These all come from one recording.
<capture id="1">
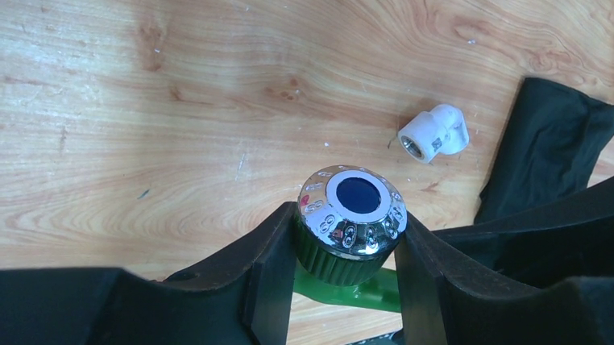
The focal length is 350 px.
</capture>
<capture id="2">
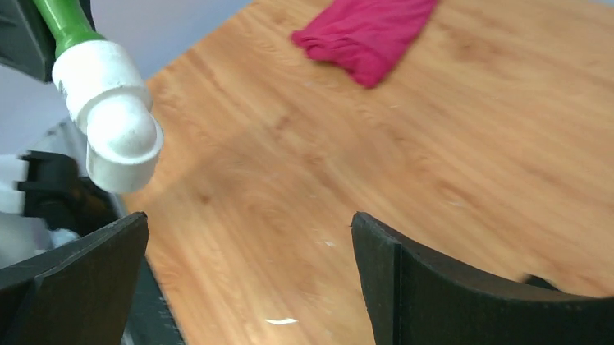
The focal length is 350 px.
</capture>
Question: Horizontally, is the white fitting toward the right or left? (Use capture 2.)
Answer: Left

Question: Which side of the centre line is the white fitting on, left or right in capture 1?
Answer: Right

